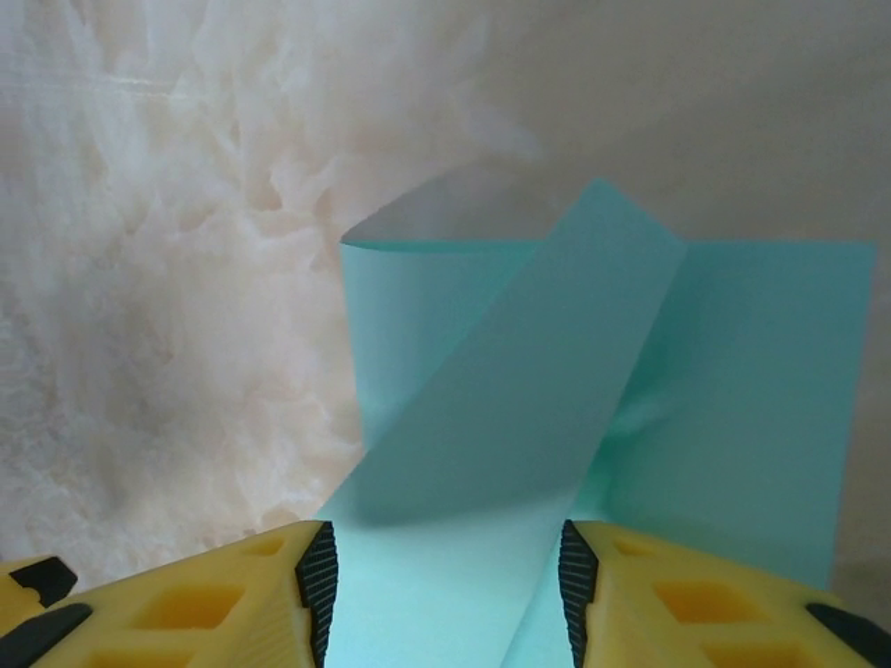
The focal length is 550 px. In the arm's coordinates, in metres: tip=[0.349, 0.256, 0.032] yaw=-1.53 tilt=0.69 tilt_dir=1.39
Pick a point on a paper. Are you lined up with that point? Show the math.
Paper: pixel (529, 404)
Where the gripper would land, going straight down: (485, 516)
Gap right in the picture ~ 0.005 m
Gap up in the picture ~ 0.024 m
Picture right, in the arm's axes = (cos(yaw), sin(yaw)) = (cos(-1.53), sin(-1.53)) = (0.041, -0.999)
Picture up, in the arm's axes = (-sin(yaw), cos(yaw)) = (0.999, 0.041)
Move = gap right * picture right + gap up * picture up = 0.005 * (0.041, -0.999) + 0.024 * (0.999, 0.041) = (0.024, -0.004) m
Target = tip + move = (0.349, 0.256) + (0.024, -0.004) = (0.373, 0.252) m
Length of the move = sqrt(0.024**2 + (-0.004)**2) = 0.024 m
Lined up (within 0.02 m)? 0.024 >= 0.02, so no
